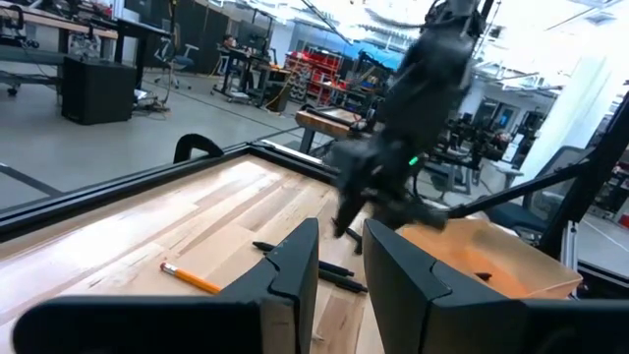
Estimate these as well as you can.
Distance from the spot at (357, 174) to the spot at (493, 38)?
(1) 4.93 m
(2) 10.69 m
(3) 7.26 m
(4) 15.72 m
1
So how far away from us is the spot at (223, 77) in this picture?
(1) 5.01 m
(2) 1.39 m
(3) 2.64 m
1
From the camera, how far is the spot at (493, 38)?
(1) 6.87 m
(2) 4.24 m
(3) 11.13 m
2
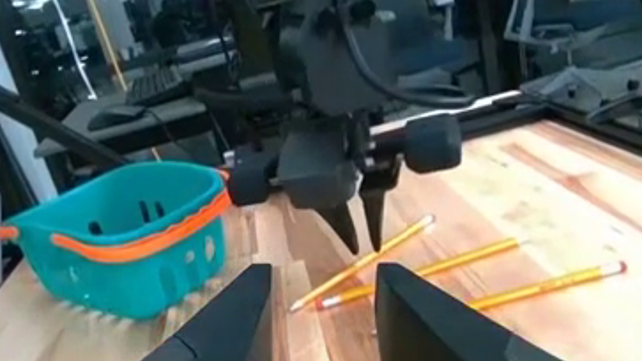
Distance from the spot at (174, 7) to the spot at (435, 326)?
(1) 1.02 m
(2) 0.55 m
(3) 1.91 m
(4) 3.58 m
4
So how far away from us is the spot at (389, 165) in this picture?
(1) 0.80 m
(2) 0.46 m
2
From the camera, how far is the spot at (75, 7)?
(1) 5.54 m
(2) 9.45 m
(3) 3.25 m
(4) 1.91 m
3
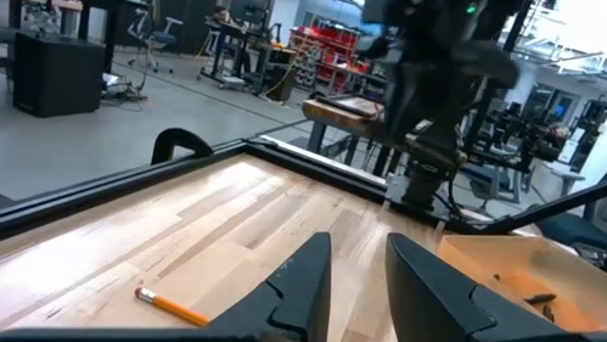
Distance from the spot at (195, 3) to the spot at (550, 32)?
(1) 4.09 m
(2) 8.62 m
1
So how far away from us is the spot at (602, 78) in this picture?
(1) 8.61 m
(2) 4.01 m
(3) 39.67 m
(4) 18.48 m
2
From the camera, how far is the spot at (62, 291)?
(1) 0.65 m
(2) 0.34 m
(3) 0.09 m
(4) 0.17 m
2
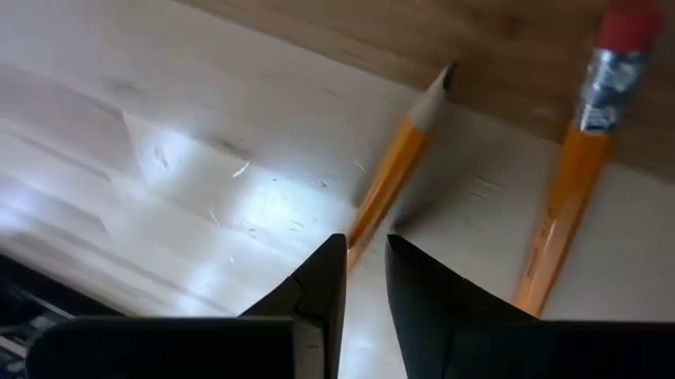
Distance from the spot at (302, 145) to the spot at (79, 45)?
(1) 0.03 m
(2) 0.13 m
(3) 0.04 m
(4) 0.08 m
4
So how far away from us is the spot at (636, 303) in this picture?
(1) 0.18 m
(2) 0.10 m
2
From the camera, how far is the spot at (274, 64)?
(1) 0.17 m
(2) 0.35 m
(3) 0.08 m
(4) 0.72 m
3
